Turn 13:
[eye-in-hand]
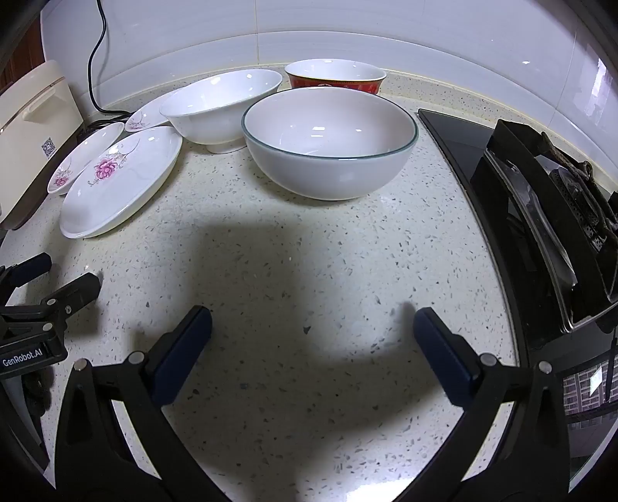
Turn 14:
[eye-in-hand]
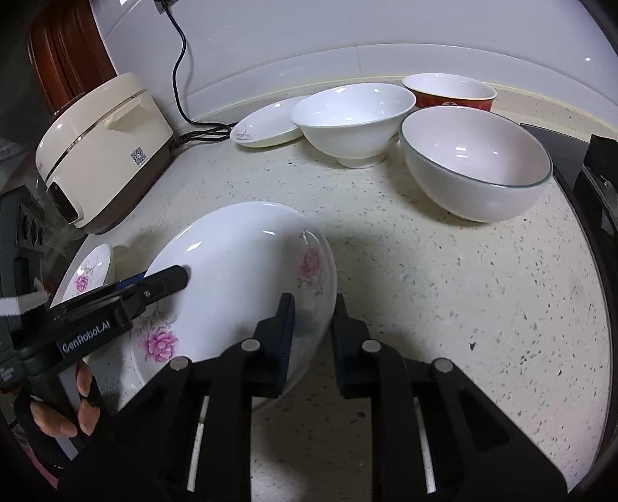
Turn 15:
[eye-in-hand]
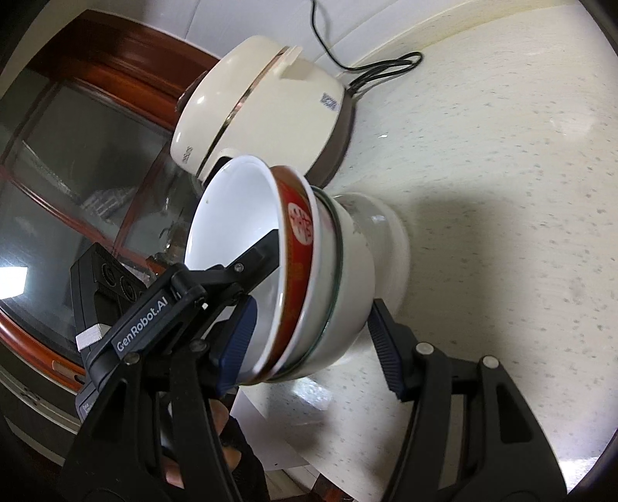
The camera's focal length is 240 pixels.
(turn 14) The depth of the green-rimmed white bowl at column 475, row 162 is 14.4 centimetres.
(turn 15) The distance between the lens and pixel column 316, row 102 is 26.5 centimetres.
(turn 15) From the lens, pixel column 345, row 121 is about 30.4 centimetres away.
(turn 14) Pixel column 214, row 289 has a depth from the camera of 15.4 centimetres.
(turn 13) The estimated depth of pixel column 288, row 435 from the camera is 7.5 centimetres.
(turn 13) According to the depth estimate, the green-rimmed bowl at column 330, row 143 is 16.8 centimetres from the camera.
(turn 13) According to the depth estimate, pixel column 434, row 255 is 12.6 centimetres from the camera.
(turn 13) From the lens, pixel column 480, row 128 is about 22.8 centimetres away.
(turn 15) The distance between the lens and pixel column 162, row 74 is 37.5 centimetres.
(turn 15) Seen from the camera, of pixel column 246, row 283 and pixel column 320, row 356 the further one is pixel column 246, row 283.
